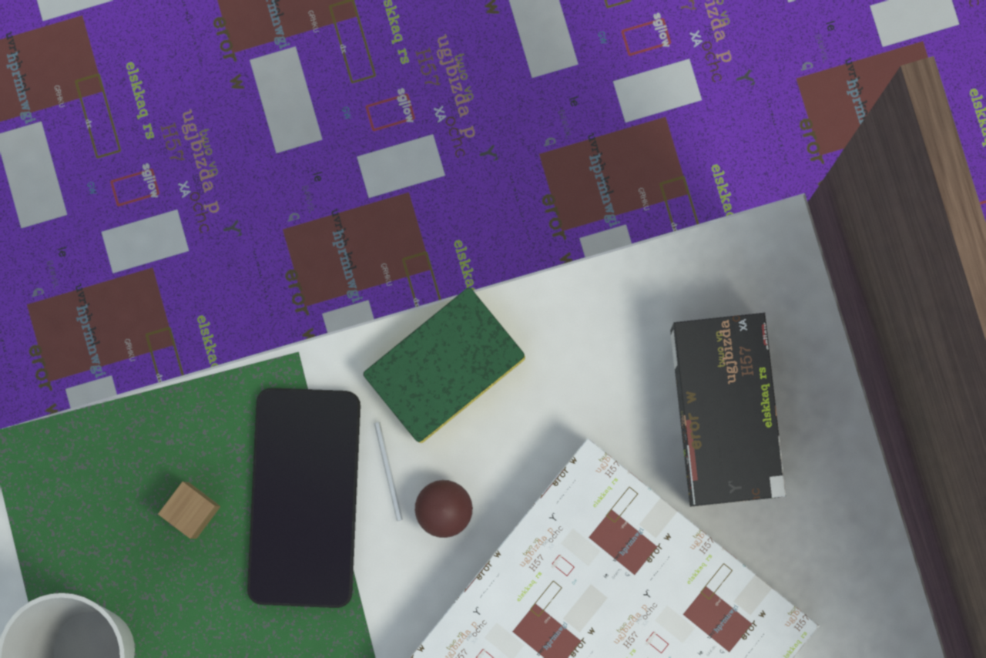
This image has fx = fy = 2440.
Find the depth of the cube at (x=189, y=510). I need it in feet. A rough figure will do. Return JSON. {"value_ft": 6}
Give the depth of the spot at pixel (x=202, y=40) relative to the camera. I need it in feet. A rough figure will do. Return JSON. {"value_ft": 8}
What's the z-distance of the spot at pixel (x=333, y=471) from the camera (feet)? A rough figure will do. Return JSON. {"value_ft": 6}
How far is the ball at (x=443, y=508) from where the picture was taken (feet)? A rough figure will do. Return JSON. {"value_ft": 6}
